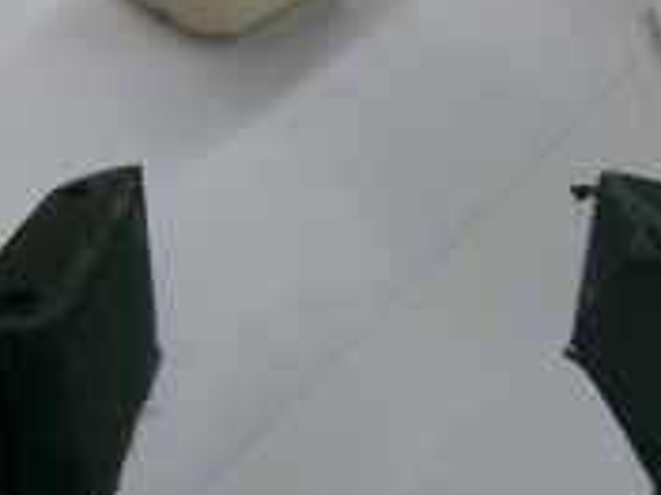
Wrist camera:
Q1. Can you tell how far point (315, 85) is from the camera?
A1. Estimated at 294 millimetres.

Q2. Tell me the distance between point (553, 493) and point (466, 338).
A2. Close to 49 millimetres.

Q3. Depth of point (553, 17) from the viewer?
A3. Approximately 329 millimetres.

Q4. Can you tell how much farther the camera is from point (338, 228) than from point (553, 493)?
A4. 52 millimetres.

